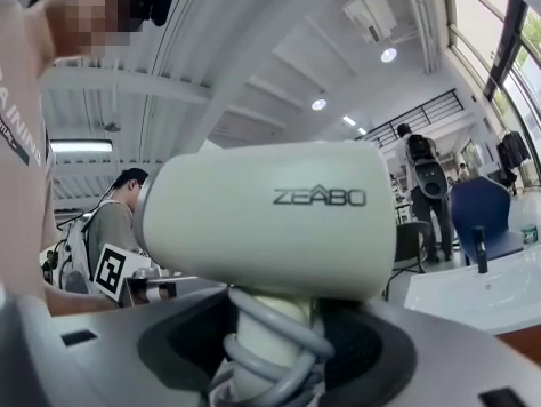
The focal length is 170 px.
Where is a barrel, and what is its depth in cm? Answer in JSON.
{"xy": [271, 213], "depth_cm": 6.3}
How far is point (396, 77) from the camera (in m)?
4.478
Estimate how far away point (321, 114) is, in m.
6.744
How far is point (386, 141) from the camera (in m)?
5.343
